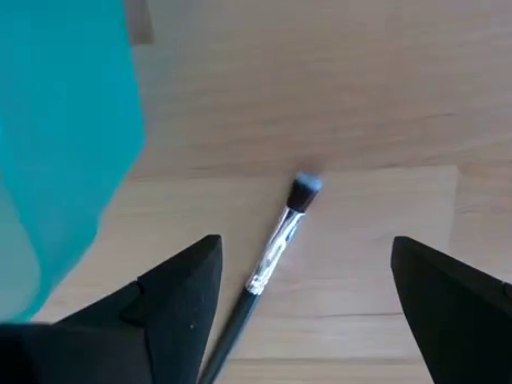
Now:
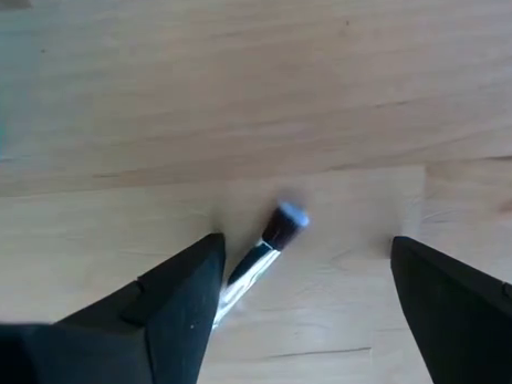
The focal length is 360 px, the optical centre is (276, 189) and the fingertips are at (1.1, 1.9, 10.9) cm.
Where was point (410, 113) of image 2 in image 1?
[449, 125]
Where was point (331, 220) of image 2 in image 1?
[375, 207]
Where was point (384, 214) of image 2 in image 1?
[422, 205]
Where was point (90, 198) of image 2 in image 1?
[190, 184]
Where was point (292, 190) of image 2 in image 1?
[344, 183]
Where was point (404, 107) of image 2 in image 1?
[443, 119]
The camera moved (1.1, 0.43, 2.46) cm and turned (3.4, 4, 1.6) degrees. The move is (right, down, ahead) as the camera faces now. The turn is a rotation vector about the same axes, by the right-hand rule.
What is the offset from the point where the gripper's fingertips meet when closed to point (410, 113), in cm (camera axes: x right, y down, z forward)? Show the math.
Same point in image 1: (449, 125)
Lens distortion: small
Without the rotation = (449, 125) rotated by (-3.4, -4, -1.6) degrees = (416, 144)
Shift in y = 144 - 113 = 31 px
Pixels from centre = 144 - 189 = -45 px
Depth = (focal length · move down - pixels from centre · move ahead) / shift = (360 · 0.43 - (-45) · 2.46) / 31 = (154.8 - (-110.7)) / 31 = 265.5 / 31 = 8.6 cm
Right of the camera = (x - centre x) · depth / focal length = (410 - 276) · 8.6 / 360 = 3.2 cm
Down from the camera = (y - centre y) · depth / focal length = (113 - 189) · 8.6 / 360 = -1.8 cm
Offset = (right, down, depth) - fingertips = (3.2, -1.8, 8.6) - (1.1, 1.9, 10.9) = (2.1, -3.7, -2.3) cm
Between the fingers? no
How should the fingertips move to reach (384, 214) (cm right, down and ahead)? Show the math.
Same point in image 1: (422, 205)
Lens distortion: small
Without the rotation = (422, 205) rotated by (-3.4, -4, -1.6) degrees = (395, 222)
Shift in x = 395 - 384 = 11 px
Pixels from centre = 395 - 276 = 119 px
Depth = (focal length · move right - pixels from centre · move ahead) / shift = (360 · 1.1 - 119 · 2.46) / 11 = (396 - 292.74) / 11 = 103.26 / 11 = 9.4 cm
Right of the camera = (x - centre x) · depth / focal length = (384 - 276) · 9.4 / 360 = 2.8 cm
Down from the camera = (y - centre y) · depth / focal length = (214 - 189) · 9.4 / 360 = 0.7 cm
Offset = (right, down, depth) - fingertips = (2.8, 0.7, 9.4) - (1.1, 1.9, 10.9) = (1.7, -1.2, -1.5) cm
Between the fingers? maybe
